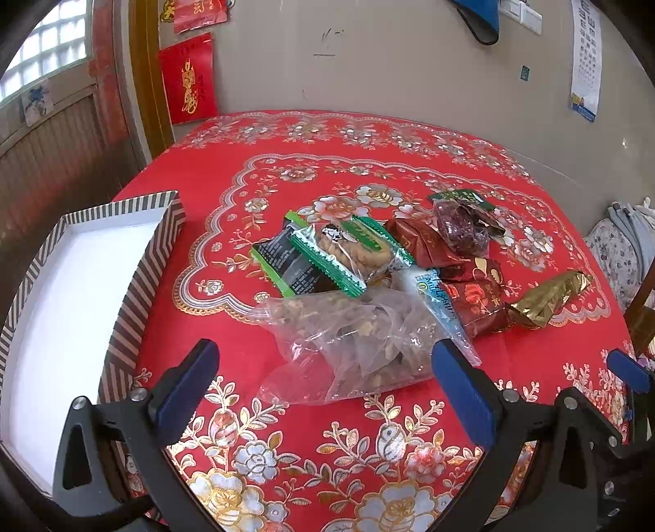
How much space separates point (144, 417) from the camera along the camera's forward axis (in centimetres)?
5.2

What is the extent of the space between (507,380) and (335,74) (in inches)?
26.37

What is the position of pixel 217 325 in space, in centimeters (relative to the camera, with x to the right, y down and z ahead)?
(-7.9, 4.1, 17.0)

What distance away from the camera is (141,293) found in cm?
15.7

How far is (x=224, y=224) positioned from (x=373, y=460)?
0.24 metres

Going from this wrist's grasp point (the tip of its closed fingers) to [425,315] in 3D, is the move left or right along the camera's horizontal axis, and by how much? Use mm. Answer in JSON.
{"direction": "right", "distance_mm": 63}

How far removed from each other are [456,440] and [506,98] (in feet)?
2.62

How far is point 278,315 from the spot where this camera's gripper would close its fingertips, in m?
0.03

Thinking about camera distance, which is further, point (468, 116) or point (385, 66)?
point (468, 116)

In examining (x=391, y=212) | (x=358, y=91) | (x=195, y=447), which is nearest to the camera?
(x=195, y=447)

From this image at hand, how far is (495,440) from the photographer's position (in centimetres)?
4.6

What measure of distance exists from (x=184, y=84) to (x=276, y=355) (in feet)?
2.42

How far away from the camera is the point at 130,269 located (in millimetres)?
195

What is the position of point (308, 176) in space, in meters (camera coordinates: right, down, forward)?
(-0.021, -0.121, 0.308)

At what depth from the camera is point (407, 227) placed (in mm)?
215

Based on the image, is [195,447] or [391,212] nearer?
[195,447]

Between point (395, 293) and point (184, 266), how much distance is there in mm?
181

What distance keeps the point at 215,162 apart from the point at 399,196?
0.28 meters

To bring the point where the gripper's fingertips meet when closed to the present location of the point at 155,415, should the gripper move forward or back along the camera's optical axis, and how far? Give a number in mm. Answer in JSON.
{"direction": "back", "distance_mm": 76}

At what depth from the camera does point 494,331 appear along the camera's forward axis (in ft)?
0.57

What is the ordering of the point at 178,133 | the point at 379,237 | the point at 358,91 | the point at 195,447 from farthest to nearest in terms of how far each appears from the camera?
the point at 178,133 > the point at 358,91 > the point at 379,237 > the point at 195,447

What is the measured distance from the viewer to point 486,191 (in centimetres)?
33.3

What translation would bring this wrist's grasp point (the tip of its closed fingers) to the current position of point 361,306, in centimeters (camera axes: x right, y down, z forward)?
(2.1, -1.5, 0.7)

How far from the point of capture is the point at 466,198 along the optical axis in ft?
0.94

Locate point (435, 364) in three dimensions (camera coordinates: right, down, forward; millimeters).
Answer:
(51, 43, 102)

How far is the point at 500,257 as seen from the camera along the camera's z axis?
0.770 ft

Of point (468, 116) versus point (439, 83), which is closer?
point (439, 83)
